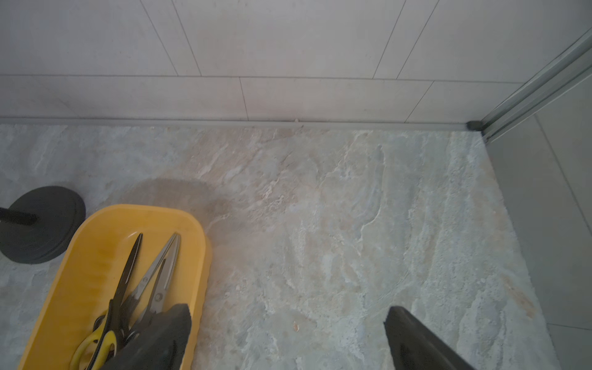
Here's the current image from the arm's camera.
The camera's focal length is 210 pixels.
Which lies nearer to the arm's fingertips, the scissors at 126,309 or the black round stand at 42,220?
the scissors
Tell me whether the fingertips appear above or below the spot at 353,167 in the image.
below
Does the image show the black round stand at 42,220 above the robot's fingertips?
yes
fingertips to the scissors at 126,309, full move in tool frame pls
22.2 cm to the left, then 16.9 cm down, then 12.6 cm forward
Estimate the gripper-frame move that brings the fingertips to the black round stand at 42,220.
37.5 cm to the left, then 8.3 cm down, then 20.1 cm forward
